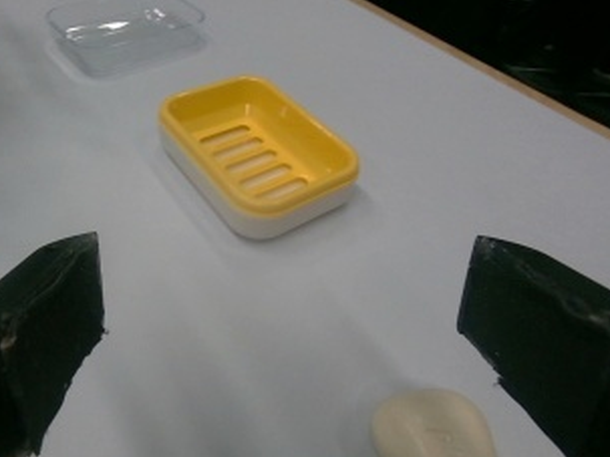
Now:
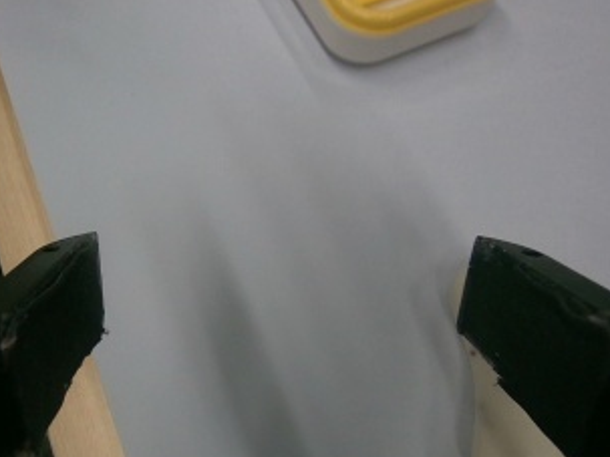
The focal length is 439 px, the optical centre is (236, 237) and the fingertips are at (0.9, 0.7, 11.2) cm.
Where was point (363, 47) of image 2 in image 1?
[261, 226]
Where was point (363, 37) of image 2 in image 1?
[260, 219]
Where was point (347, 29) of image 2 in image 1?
[246, 214]
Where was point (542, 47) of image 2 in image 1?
[400, 215]
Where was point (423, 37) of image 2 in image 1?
[308, 215]
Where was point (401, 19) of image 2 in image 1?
[287, 203]
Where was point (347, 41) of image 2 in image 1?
[248, 223]
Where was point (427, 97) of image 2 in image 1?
[322, 260]
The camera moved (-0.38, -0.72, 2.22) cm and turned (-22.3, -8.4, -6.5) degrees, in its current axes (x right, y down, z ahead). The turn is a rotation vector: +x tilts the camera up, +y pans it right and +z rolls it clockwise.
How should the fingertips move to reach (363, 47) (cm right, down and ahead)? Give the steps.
Same point in image 1: (261, 226)
Lens distortion: small
With the camera's turn undone = (261, 226) rotated by (22.3, 8.4, 6.5) degrees = (344, 49)
Disparity in x = 344 - 363 = -19 px
Pixels from centre = 344 - 236 = 108 px
Depth = (focal length × move right - pixels from centre × move ahead) / disparity = (439 × (-0.38) - 108 × 2.22) / (-19) = (-166.82 - 239.76) / (-19) = -406.58 / (-19) = 21.4 cm
Right of the camera = (x - centre x) × depth / focal length = (363 - 236) × 21.4 / 439 = 6.2 cm
Down from the camera = (y - centre y) × depth / focal length = (47 - 237) × 21.4 / 439 = -9.3 cm
From the fingertips = (right, down, depth) - fingertips = (6.2, -9.3, 21.4) - (0.9, 0.7, 11.2) = (5.3, -10.0, 10.2) cm
Between the fingers? no
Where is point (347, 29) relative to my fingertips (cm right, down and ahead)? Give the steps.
Same point in image 1: (246, 214)
Lens distortion: small, but the point shifts too little to triangulate reliably
Estimated depth ≈ 20.2 cm
Right of the camera = (x - centre x) × depth / focal length = (347 - 236) × 20.2 / 439 = 5.1 cm
Down from the camera = (y - centre y) × depth / focal length = (29 - 237) × 20.2 / 439 = -9.6 cm
From the fingertips = (right, down, depth) - fingertips = (5.1, -9.6, 20.2) - (0.9, 0.7, 11.2) = (4.2, -10.3, 9.0) cm
Between the fingers? no
